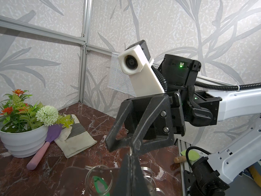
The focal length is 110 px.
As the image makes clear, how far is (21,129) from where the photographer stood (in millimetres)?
362

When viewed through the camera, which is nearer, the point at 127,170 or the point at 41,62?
the point at 127,170

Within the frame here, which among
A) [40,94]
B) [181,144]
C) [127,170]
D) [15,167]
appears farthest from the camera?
[181,144]

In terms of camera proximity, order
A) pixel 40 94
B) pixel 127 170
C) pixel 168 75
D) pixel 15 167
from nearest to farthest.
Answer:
1. pixel 127 170
2. pixel 168 75
3. pixel 15 167
4. pixel 40 94

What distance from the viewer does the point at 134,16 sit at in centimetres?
59.5

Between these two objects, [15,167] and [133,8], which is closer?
[15,167]

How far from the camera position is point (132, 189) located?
6.5 cm

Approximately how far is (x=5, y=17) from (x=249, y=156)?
2.707 feet

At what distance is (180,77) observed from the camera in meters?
0.215

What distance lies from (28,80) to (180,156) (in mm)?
782

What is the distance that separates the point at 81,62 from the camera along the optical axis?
746 millimetres

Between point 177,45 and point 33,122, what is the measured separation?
68.2 centimetres

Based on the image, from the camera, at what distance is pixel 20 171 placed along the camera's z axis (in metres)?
0.343

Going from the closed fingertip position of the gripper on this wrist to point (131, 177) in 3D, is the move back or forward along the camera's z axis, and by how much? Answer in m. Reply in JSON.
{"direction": "back", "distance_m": 0.020}

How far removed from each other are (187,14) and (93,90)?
2.262ft

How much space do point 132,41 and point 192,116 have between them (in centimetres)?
54.1

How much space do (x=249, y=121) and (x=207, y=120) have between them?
54.1cm

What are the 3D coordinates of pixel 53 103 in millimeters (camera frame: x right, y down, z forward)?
(-459, 28, 656)

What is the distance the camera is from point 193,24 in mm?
520

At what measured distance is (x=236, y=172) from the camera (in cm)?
30.4

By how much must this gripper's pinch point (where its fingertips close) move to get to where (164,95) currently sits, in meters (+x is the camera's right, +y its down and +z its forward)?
(0.047, -0.053, 0.059)

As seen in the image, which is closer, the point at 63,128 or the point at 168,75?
the point at 168,75

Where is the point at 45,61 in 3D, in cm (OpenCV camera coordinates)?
(-42.3, -17.0, 54.3)

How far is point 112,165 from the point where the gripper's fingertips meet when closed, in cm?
39.9

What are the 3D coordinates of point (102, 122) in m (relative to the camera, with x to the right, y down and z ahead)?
(-0.166, 0.133, 0.658)

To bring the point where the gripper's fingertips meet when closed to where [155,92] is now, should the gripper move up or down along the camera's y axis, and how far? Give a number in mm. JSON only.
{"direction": "up", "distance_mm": 59}

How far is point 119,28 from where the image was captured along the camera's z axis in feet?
2.092
